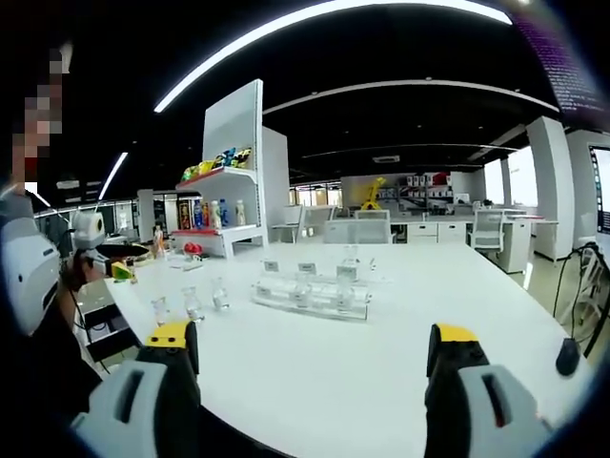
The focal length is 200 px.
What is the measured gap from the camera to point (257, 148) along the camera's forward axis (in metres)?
1.324

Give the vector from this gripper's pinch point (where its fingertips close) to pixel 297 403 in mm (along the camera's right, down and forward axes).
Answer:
(-33, 186, 76)

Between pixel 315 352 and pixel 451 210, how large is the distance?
16.925 ft

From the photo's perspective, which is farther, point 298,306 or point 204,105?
point 204,105

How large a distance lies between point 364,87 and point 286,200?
97.72 inches

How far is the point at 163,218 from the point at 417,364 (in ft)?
28.276

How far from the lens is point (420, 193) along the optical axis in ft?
16.461

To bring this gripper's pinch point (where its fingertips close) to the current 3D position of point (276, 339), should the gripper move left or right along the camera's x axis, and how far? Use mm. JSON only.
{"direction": "left", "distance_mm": 88}

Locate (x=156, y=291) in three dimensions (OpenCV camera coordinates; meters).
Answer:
(-0.605, 0.237, 0.575)

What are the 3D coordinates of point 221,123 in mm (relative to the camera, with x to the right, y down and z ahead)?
(-803, -929, 1445)

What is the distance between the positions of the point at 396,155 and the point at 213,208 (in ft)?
17.652

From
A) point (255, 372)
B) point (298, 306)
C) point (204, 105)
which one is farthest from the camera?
point (204, 105)

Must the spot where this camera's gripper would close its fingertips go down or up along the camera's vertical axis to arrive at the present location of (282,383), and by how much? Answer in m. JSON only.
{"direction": "down", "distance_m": 0.183}

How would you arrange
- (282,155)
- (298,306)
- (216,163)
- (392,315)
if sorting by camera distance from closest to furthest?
(392,315) < (298,306) < (216,163) < (282,155)

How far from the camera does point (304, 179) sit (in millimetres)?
5673

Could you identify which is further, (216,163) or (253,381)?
(216,163)

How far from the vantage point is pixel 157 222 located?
20.171ft

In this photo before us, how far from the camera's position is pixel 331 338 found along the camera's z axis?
365mm

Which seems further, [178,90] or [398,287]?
[178,90]

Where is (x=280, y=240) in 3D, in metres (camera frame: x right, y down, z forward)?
(-0.518, 0.169, 3.136)

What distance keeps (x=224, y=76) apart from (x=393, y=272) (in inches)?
117.38

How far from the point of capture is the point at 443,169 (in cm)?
488.1

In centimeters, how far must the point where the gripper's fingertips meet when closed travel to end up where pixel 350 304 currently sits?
33.3

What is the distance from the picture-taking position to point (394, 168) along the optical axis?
537.9 cm

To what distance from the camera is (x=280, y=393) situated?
0.222 meters

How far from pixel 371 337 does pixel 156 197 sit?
8.650 m

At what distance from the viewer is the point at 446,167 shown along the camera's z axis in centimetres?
484.1
